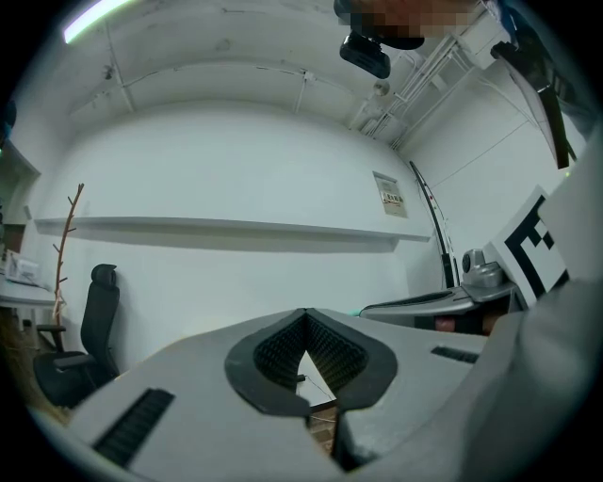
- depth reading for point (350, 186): 4.1 ft
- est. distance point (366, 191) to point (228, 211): 4.0 ft
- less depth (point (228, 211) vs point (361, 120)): point (228, 211)
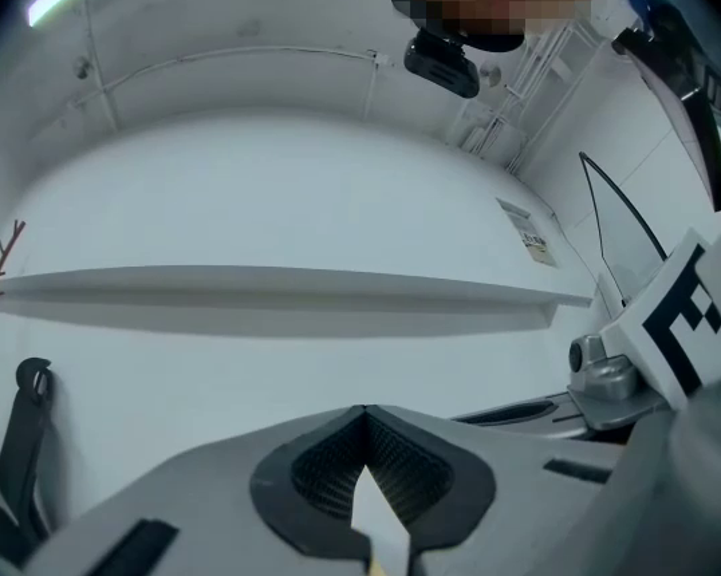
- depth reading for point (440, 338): 2.4 ft
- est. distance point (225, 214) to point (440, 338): 2.9 ft
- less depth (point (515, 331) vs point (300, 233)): point (300, 233)
